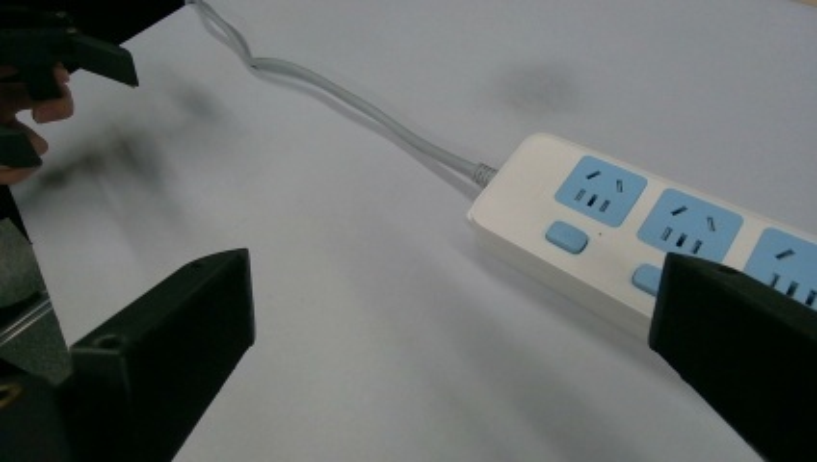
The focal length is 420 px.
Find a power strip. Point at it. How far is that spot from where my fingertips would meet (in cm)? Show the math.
Where the fingertips would meet: at (440, 255), depth ≈ 11.2 cm
Power strip: at (580, 216), depth ≈ 20.2 cm
Forward = object depth − fingertip depth = 20.2 − 11.2 = 9.0 cm
Right of the fingertips ≈ 7.5 cm
Down from the fingertips ≈ -1.3 cm
Straight-line distance = √(forward² + right² + down²) = √(9.0² + 7.5² + (-1.3)²) = 11.8 cm
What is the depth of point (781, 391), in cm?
6.6
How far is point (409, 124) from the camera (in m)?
0.30
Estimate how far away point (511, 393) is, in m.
0.20
